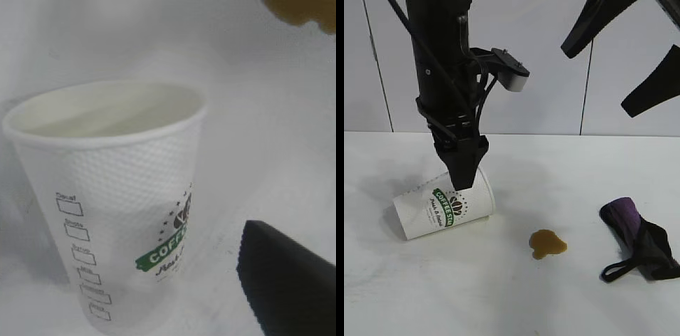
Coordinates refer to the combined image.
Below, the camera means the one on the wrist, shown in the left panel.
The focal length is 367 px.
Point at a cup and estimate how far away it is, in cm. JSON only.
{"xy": [110, 214], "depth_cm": 14.4}
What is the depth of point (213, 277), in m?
0.243
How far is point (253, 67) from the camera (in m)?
0.186
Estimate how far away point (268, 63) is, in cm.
18.5
